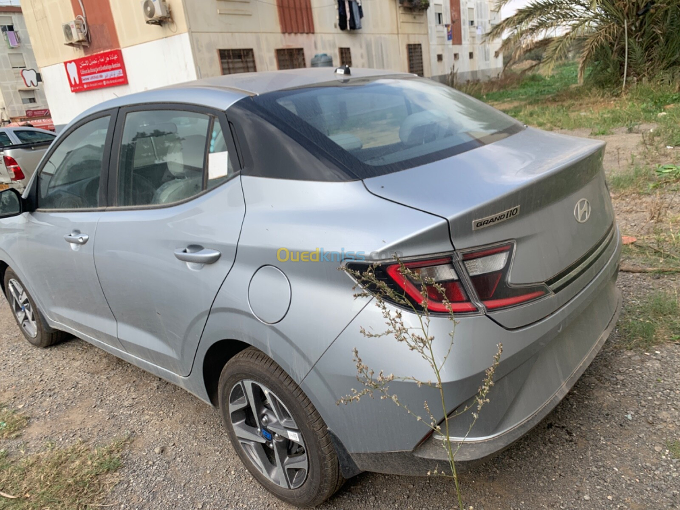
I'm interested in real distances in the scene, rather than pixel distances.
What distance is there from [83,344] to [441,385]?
10.7 feet

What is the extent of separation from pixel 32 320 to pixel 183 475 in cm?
217

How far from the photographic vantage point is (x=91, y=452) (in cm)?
263

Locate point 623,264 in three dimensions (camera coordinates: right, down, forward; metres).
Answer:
(1.95, 0.06, 3.66)

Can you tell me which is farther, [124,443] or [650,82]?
[650,82]

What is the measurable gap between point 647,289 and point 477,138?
1787mm

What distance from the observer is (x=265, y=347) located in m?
1.93

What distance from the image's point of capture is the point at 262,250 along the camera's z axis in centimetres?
190

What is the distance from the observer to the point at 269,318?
6.14ft

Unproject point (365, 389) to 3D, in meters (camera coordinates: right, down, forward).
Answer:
(0.08, 0.42, 1.66)

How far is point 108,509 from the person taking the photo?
2.28 metres

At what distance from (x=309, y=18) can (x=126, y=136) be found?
15.3 meters

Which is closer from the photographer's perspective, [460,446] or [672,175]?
[460,446]

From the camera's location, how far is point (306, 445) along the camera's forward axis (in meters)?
1.94

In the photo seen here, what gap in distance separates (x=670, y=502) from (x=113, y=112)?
296 cm

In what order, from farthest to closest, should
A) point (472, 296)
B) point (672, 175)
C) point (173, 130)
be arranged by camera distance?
point (672, 175)
point (173, 130)
point (472, 296)

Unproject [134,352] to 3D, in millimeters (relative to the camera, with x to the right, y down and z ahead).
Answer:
(-1068, 504, 2756)

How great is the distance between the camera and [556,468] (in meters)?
2.10

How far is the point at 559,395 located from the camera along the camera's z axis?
186cm

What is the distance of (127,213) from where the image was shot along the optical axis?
2.57 metres

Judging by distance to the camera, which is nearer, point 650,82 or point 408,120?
point 408,120

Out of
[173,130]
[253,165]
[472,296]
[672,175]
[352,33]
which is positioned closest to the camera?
[472,296]

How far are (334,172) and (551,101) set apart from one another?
1404cm
